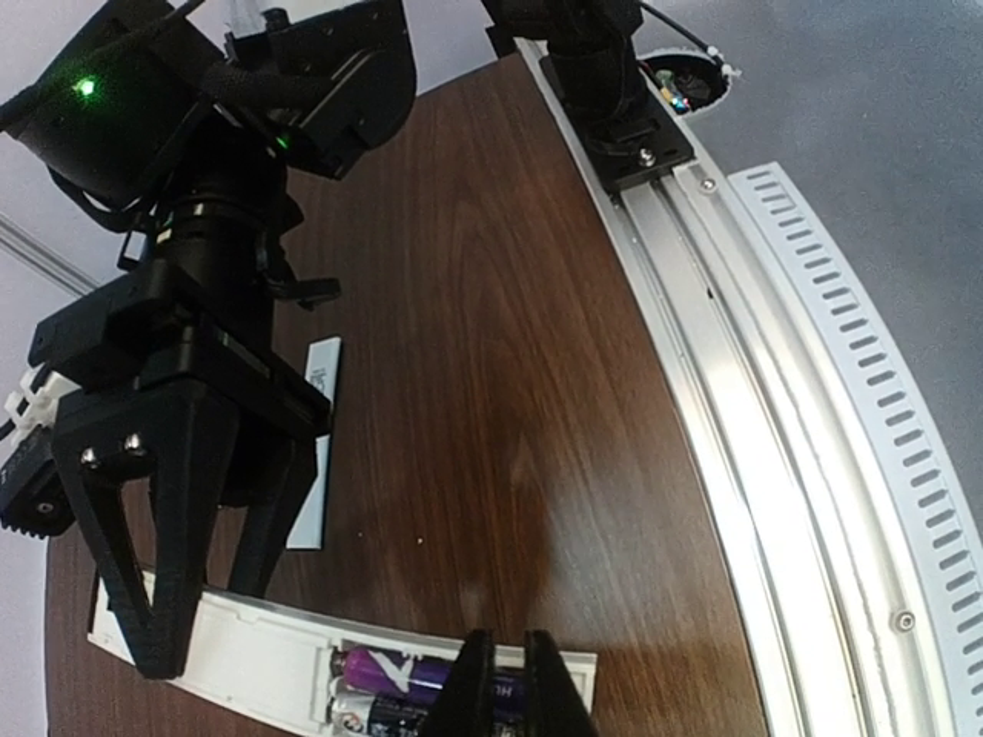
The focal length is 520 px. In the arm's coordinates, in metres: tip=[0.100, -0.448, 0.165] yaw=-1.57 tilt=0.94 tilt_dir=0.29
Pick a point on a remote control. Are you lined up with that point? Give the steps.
Remote control: at (246, 653)
Where the gripper would land if it went straight down: (629, 631)
Error right in the picture ≈ -0.065 m
Error up in the picture ≈ -0.007 m
Picture right, in the arm's axes = (cos(yaw), sin(yaw)) = (cos(-1.57), sin(-1.57)) = (0.001, -1.000)
Picture up, in the arm's axes = (-sin(yaw), cos(yaw)) = (1.000, 0.001)
Move = error right × picture right + error up × picture up = -0.065 × (0.001, -1.000) + (-0.007) × (1.000, 0.001) = (-0.007, 0.065) m
Target = tip + move = (0.100, -0.448) + (-0.007, 0.065) = (0.093, -0.383) m
Distance to move = √((-0.007)² + 0.065²) = 0.065 m
Lined up (within 0.02 m)? 0.065 ≥ 0.02, so no
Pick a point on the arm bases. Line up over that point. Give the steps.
Arm bases: at (615, 108)
Where the gripper would land if it went straight down: (629, 631)
Error right in the picture ≈ 0.031 m (measured in the arm's xy plane; from this camera angle, the point appears left of the landing spot)
Error up in the picture ≈ 0.335 m
Picture right, in the arm's axes = (cos(yaw), sin(yaw)) = (cos(-1.57), sin(-1.57)) = (0.001, -1.000)
Picture up, in the arm's axes = (-sin(yaw), cos(yaw)) = (1.000, 0.001)
Move = error right × picture right + error up × picture up = 0.031 × (0.001, -1.000) + 0.335 × (1.000, 0.001) = (0.335, -0.031) m
Target = tip + move = (0.100, -0.448) + (0.335, -0.031) = (0.435, -0.479) m
Distance to move = √(0.335² + (-0.031)²) = 0.336 m
Lined up before the move (within 0.02 m)? 0.336 ≥ 0.02, so no
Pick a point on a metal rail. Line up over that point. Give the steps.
Metal rail: at (799, 384)
Where the gripper would land if it went straight down: (629, 631)
Error right in the picture ≈ 0.098 m
Error up in the picture ≈ 0.111 m
Picture right, in the arm's axes = (cos(yaw), sin(yaw)) = (cos(-1.57), sin(-1.57)) = (0.001, -1.000)
Picture up, in the arm's axes = (-sin(yaw), cos(yaw)) = (1.000, 0.001)
Move = error right × picture right + error up × picture up = 0.098 × (0.001, -1.000) + 0.111 × (1.000, 0.001) = (0.111, -0.098) m
Target = tip + move = (0.100, -0.448) + (0.111, -0.098) = (0.211, -0.546) m
Distance to move = √(0.111² + (-0.098)²) = 0.148 m
Lined up before the move (within 0.02 m)? 0.148 ≥ 0.02, so no
